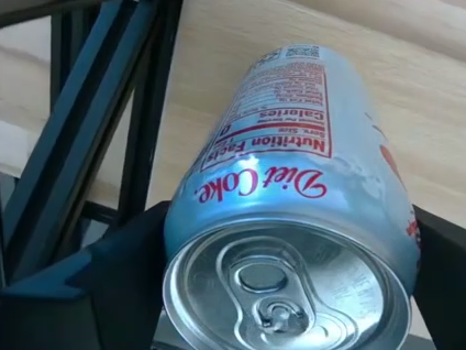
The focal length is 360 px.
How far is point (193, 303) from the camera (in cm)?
8.8
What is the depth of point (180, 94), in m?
0.196
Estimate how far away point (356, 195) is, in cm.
8.1
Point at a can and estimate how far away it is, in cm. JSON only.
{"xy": [291, 238], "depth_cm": 8.1}
